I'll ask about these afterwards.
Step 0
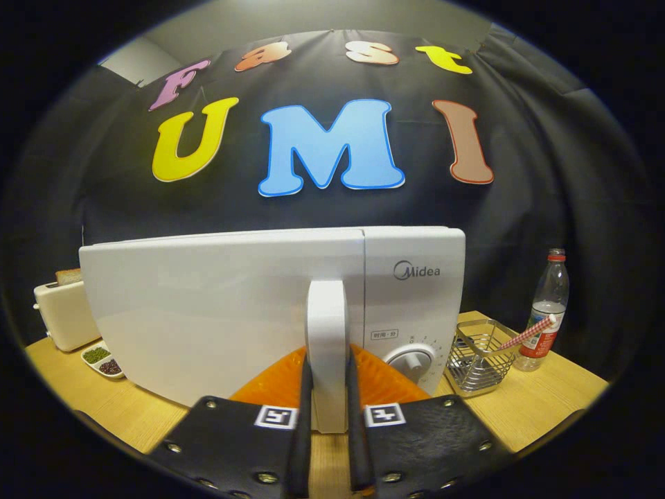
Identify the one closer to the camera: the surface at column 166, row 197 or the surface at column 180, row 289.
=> surface at column 180, row 289
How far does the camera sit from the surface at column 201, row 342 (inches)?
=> 5.5
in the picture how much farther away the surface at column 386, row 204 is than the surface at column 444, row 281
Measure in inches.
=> 13.6
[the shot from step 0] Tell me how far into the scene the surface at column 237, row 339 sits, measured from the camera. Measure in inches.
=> 5.4
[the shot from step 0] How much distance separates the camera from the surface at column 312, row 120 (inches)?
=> 18.8
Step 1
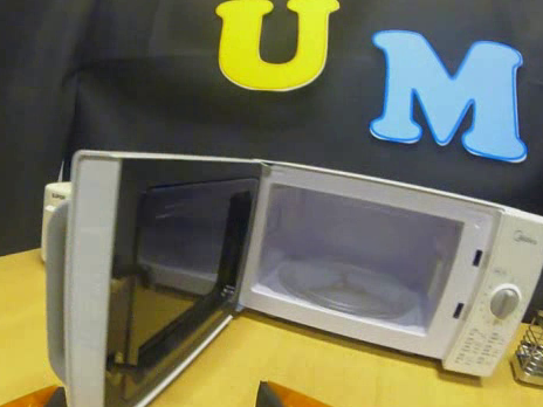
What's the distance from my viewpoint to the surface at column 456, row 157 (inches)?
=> 28.7
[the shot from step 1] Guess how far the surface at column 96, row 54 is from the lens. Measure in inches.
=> 38.4
